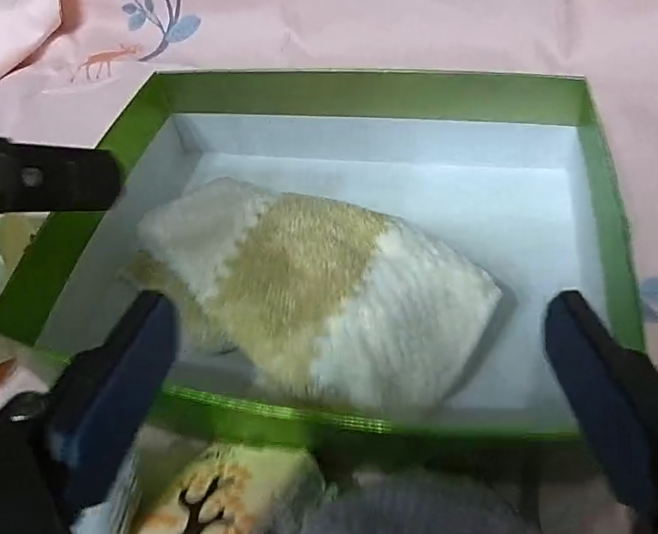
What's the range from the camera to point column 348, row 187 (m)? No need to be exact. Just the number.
0.32
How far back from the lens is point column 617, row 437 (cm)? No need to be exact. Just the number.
8
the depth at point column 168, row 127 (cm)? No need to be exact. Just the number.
34
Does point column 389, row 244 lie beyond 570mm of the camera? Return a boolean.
false
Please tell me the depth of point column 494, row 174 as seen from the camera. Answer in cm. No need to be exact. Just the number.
31
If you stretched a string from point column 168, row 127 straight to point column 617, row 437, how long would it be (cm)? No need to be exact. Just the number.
33
